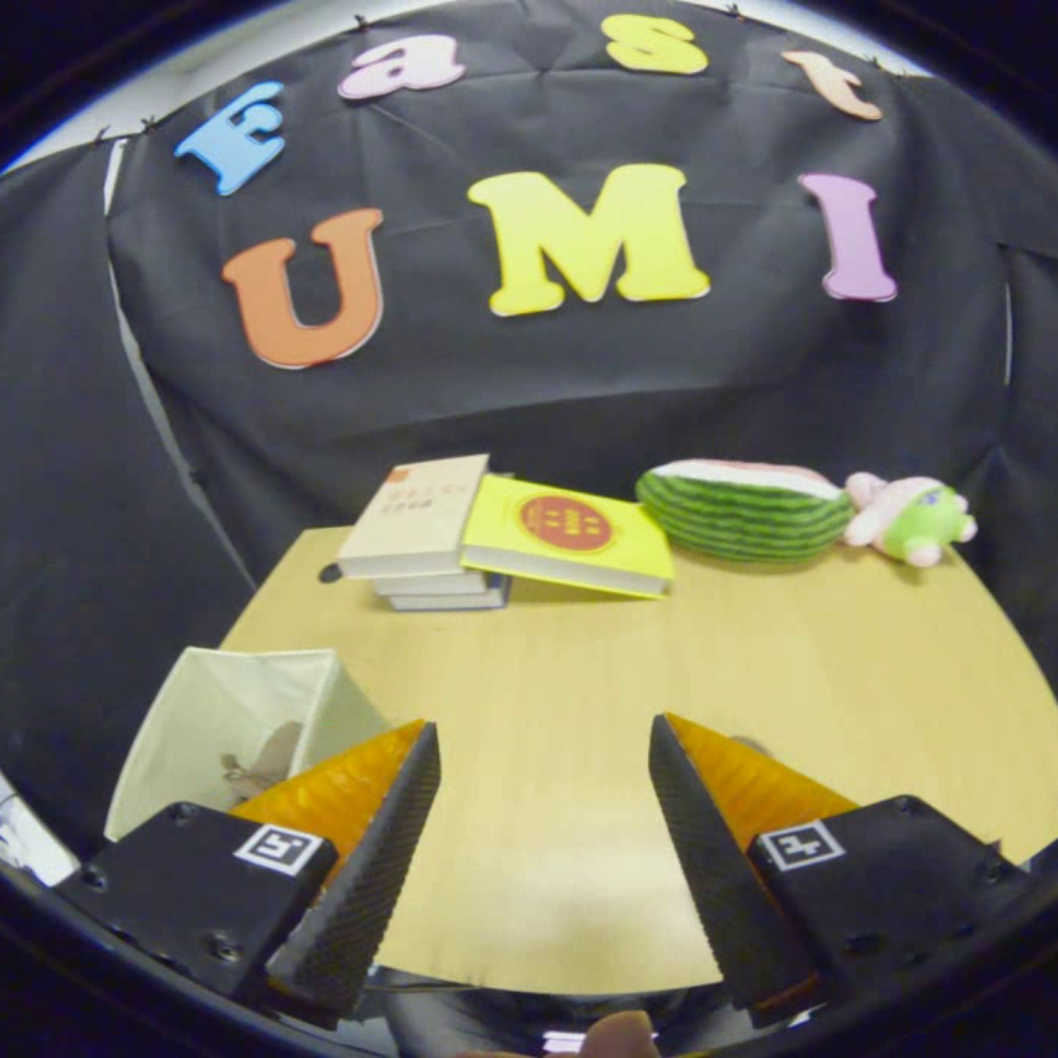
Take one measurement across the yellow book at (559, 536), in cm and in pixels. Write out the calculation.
True size ≈ 26.8 cm
Opposite edges: (468, 518), (670, 558)
Size in pixels = √((670 - 468)² + (558 - 518)²) = 206 px
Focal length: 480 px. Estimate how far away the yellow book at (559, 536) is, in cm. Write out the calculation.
Distance = focal length × true size / size in pixels = 480 × 26.8 / 206 = 62.4 cm
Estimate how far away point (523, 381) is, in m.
0.750
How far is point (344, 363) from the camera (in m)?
0.734
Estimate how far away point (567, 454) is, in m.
0.823
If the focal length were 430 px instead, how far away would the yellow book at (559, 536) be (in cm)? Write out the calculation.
Distance = focal length × true size / size in pixels = 430 × 26.8 / 206 = 55.9 cm
